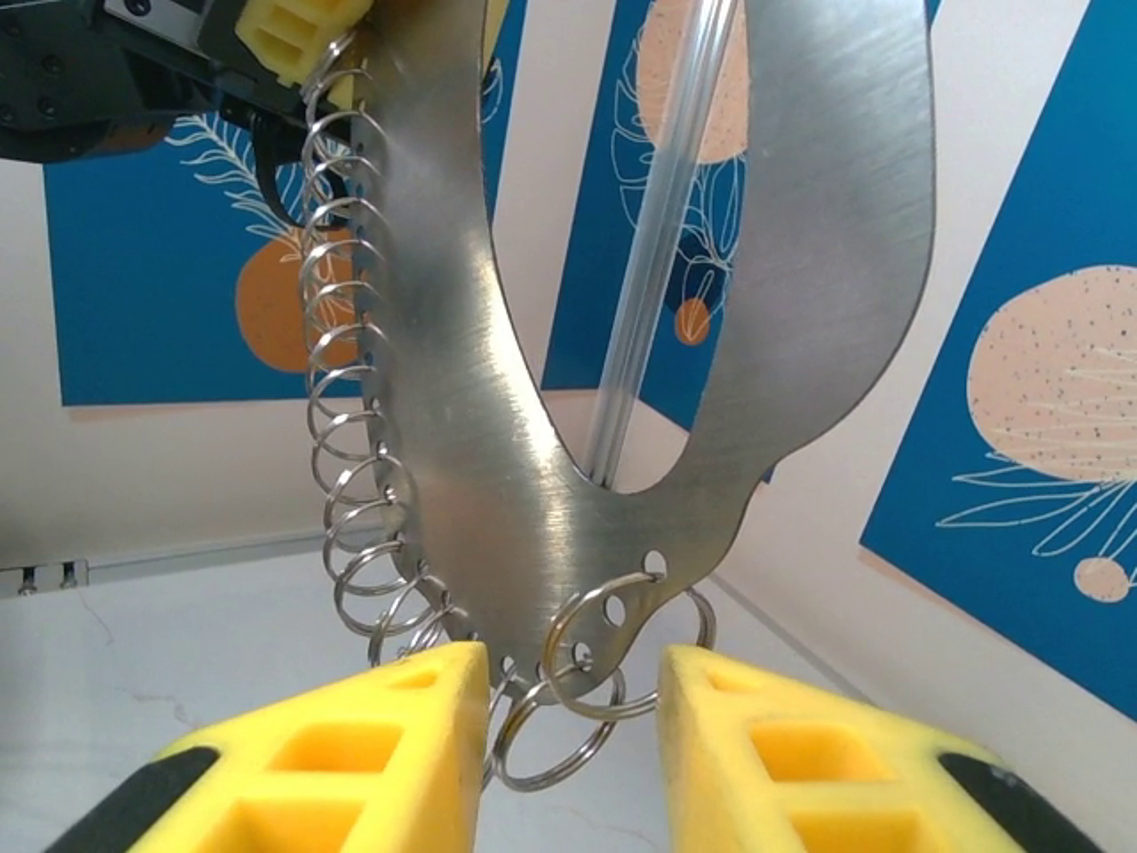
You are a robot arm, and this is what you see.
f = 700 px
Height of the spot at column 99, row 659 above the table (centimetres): 0.0
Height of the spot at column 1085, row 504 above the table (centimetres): 26.6
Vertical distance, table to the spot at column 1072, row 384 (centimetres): 35.0
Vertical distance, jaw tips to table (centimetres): 37.3
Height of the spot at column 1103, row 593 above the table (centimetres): 20.7
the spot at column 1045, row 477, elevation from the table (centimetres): 27.2
